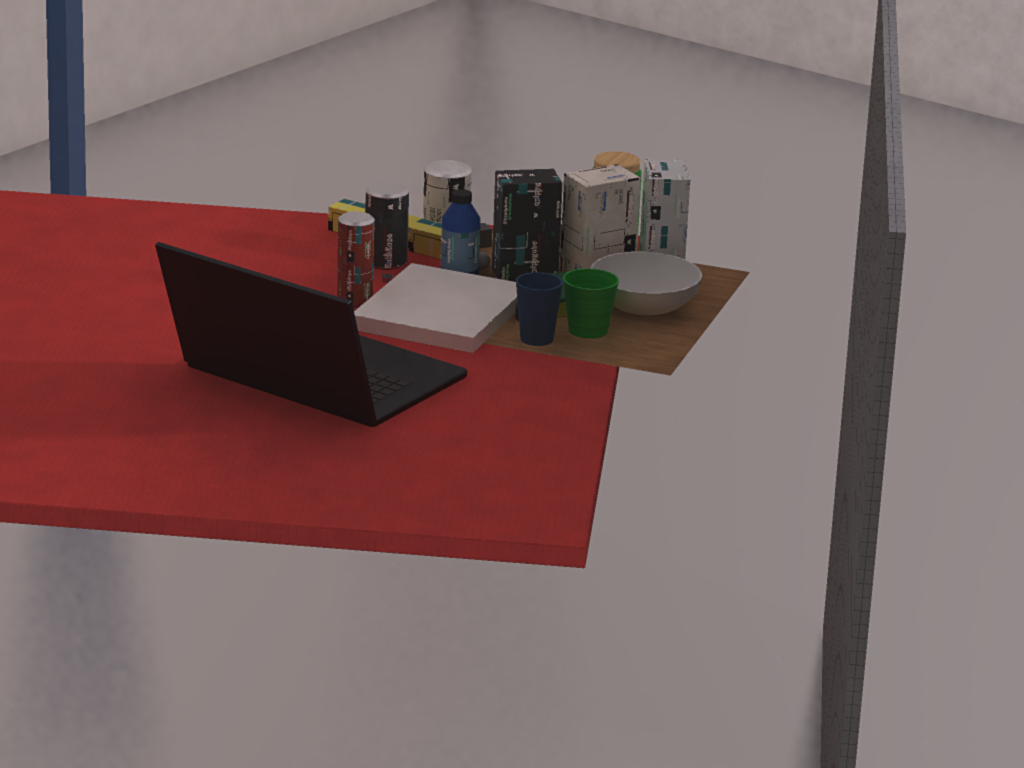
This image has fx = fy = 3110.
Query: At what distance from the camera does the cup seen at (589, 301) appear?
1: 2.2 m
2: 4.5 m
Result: 2
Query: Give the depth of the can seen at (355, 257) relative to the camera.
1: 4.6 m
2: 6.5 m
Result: 1
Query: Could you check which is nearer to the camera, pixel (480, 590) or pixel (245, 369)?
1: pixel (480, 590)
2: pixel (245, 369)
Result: 2
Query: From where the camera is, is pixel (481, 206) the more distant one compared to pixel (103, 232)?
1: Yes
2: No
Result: 1
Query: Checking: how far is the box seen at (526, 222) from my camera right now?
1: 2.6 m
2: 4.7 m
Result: 2
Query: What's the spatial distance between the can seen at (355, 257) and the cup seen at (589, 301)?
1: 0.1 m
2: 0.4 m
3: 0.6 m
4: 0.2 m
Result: 2
